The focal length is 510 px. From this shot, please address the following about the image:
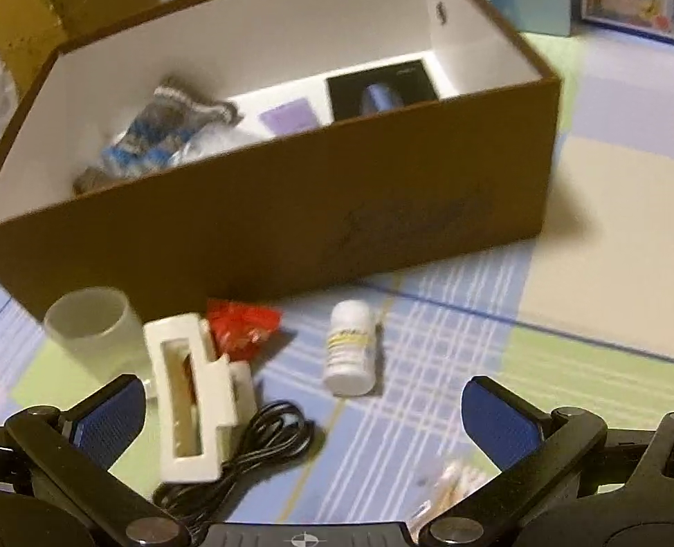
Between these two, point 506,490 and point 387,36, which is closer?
point 506,490

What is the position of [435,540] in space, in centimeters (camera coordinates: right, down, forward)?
(1.3, 3.3, 5.8)

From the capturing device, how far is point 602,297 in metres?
0.281

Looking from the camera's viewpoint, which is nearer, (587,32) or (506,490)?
(506,490)

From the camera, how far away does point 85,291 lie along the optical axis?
26.0cm

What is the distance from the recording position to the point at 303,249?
290mm

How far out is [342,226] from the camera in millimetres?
280

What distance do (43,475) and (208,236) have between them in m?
0.210

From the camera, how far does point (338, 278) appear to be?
0.318m

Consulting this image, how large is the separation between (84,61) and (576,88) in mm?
442

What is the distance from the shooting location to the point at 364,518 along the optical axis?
0.234 metres

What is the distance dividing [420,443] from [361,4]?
14.21 inches

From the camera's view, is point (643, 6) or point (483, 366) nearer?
point (483, 366)

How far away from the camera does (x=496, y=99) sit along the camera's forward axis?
0.226 metres

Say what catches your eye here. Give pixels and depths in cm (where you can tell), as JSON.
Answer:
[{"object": "red packet", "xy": [246, 329], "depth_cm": 28.9}, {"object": "frosted cup", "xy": [90, 329]}, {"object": "open brown box", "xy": [277, 222], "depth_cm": 26.9}, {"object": "black cable", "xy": [236, 460]}, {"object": "small white bottle", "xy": [349, 346], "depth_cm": 26.8}]

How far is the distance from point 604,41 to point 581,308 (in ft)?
1.055

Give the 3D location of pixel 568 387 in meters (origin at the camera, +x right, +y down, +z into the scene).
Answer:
(0.125, 0.062, 0.254)

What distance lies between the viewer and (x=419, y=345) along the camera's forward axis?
0.289 meters
